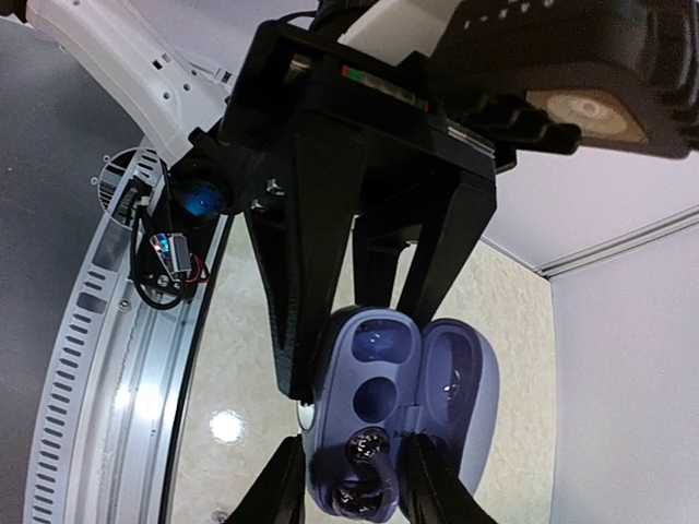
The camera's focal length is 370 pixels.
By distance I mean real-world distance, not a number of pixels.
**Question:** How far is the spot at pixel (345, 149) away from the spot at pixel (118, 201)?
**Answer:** ~340 mm.

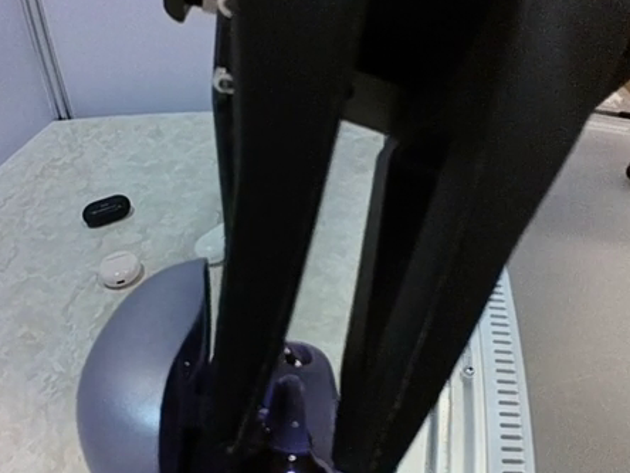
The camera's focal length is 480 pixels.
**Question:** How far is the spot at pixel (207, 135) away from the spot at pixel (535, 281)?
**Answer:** ~559 mm.

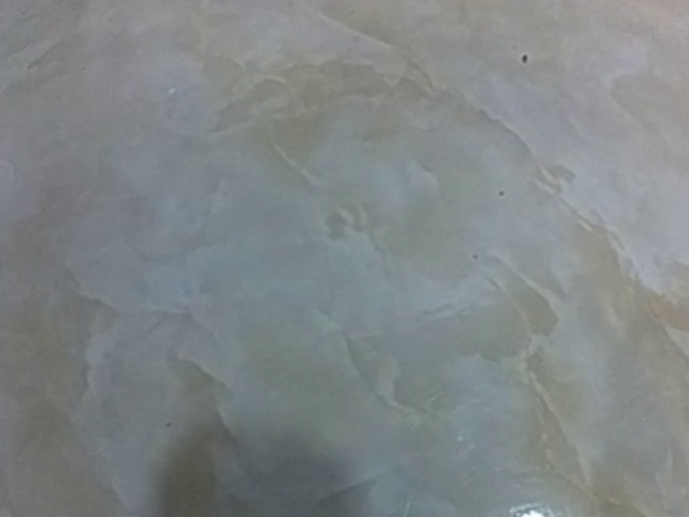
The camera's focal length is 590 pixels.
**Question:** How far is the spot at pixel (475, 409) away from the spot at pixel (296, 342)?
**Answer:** ~38 mm.

